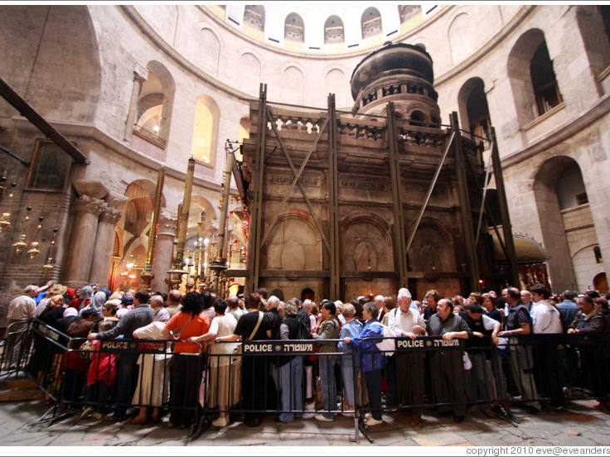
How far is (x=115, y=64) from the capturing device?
1615cm

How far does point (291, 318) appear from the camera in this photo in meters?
4.96

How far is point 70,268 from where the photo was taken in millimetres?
13121

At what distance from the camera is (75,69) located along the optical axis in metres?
14.7

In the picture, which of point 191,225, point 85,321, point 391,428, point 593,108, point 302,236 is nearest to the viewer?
point 391,428

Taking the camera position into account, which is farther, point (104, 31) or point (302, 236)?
point (104, 31)

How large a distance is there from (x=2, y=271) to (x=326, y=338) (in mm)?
14196

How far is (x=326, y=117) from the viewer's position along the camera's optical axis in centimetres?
1034

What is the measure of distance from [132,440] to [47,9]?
1915cm

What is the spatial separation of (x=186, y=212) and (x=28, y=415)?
15.9 ft

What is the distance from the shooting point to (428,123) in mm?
11339

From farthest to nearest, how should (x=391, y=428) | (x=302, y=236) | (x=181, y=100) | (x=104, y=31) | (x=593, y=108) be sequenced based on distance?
(x=181, y=100) → (x=104, y=31) → (x=593, y=108) → (x=302, y=236) → (x=391, y=428)

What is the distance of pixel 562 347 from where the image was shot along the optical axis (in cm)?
495

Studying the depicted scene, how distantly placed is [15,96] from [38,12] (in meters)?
7.56

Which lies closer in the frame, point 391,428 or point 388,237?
point 391,428

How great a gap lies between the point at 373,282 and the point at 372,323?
5109mm

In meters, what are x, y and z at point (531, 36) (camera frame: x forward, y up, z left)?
(17.30, 11.77, -13.87)

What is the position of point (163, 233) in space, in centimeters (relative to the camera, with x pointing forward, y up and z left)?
(1836, -27, 860)

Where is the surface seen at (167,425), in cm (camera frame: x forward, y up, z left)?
(437, -287, 200)

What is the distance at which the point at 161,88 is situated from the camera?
76.5 feet

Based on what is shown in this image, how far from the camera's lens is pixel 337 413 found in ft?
14.6

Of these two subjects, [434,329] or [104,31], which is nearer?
[434,329]

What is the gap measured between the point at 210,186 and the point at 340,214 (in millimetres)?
13520
